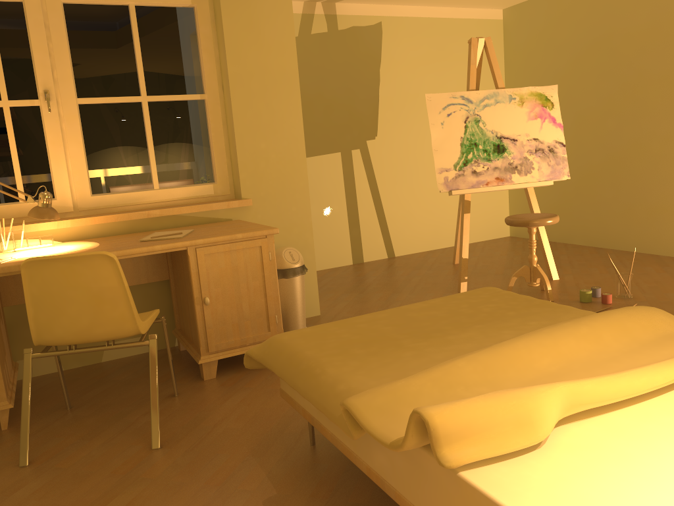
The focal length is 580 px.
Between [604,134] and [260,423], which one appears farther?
[604,134]

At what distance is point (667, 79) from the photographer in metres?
4.65

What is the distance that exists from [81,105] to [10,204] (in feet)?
2.20

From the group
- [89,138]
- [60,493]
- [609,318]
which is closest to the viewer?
[609,318]

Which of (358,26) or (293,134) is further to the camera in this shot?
(358,26)

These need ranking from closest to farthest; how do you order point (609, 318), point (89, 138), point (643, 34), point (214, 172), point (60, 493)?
1. point (609, 318)
2. point (60, 493)
3. point (89, 138)
4. point (214, 172)
5. point (643, 34)

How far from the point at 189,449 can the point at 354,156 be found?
374 cm

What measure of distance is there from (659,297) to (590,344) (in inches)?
92.5

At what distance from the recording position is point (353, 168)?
553 cm

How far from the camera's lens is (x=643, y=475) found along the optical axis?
118cm

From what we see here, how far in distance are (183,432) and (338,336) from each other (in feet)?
2.69

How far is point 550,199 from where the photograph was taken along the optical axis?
5906 millimetres

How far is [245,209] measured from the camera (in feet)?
12.0

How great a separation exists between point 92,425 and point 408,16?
183 inches

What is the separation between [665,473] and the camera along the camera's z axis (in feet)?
3.89

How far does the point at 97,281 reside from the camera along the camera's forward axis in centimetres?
226

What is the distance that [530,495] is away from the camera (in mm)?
1151

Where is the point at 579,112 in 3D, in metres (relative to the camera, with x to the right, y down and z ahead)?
(2.26, -1.31, 5.44)

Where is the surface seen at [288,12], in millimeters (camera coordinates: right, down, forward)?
(-301, -1493, 3632)

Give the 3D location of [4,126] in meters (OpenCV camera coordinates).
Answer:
(-1.80, -0.68, 3.15)

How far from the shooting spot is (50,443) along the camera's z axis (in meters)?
2.41

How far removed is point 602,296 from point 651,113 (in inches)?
80.1

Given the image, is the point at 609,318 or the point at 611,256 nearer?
the point at 609,318
